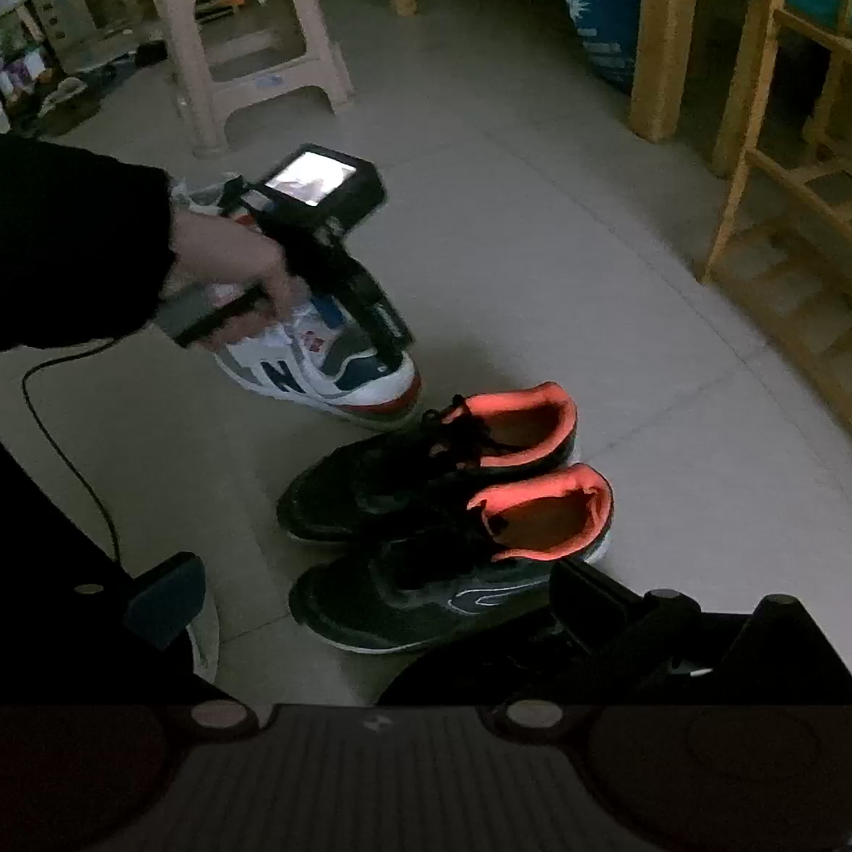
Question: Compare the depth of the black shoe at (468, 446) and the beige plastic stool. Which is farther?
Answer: beige plastic stool

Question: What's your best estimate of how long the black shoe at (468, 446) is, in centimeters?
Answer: 29.4

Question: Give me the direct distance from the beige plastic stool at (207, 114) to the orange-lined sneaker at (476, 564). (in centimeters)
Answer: 96.5

